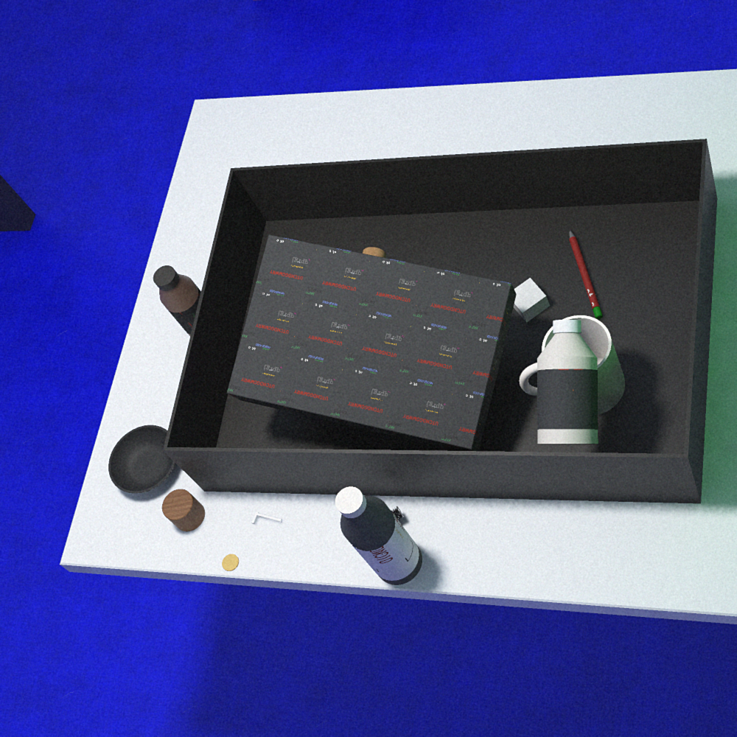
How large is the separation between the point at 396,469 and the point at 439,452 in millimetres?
76

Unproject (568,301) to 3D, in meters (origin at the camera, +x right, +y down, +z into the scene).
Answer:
(0.242, -0.081, 1.705)

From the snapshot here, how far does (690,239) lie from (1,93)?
1916 millimetres

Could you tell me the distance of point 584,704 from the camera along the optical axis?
208.0 cm

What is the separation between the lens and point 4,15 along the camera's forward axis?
324.3 cm

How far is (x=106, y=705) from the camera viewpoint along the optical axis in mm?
2322

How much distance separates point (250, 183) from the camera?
1834mm

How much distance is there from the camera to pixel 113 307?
2725 mm

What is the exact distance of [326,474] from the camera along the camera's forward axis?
1.627 meters

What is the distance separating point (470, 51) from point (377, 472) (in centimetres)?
138.2

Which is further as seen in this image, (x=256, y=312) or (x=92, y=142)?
(x=92, y=142)

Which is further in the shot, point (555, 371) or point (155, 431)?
point (155, 431)

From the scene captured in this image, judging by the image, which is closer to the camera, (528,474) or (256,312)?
(528,474)

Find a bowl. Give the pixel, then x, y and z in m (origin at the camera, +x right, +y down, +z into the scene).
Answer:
(140,460), at (-0.289, 0.116, 1.787)

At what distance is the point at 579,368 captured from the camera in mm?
1483

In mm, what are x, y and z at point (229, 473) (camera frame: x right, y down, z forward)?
(-165, 124, 1673)

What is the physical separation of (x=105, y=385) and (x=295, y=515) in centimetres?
105.0

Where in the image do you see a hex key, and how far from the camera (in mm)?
[265, 517], 1691 mm

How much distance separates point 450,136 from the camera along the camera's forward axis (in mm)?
1886
